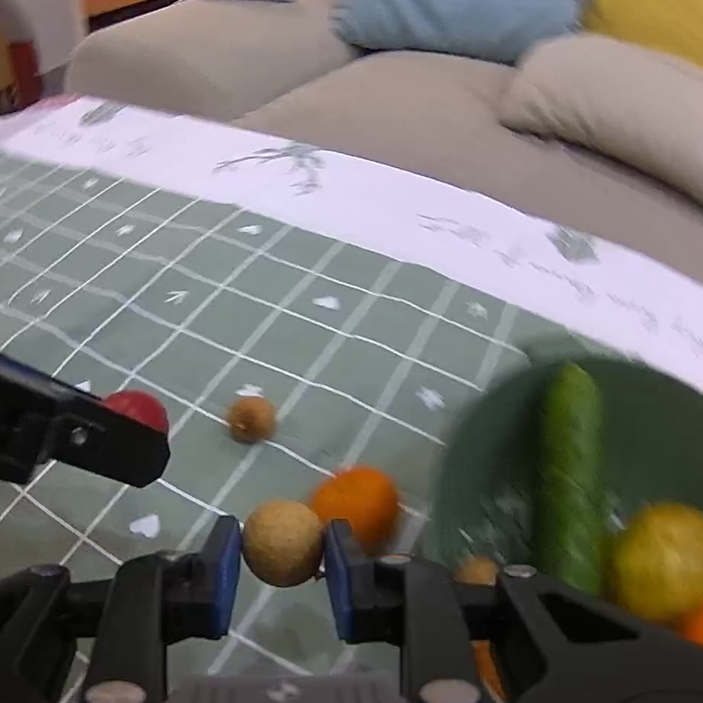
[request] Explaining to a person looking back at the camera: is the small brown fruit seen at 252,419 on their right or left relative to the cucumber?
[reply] right
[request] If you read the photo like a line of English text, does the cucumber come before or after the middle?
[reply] after
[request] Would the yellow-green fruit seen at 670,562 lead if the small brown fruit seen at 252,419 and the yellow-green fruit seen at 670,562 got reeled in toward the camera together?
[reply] yes
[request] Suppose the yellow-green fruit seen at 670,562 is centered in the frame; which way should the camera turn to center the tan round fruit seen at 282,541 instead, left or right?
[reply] left
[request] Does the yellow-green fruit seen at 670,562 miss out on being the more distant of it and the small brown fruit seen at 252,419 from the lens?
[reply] yes
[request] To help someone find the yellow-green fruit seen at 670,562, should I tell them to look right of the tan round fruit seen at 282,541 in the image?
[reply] yes
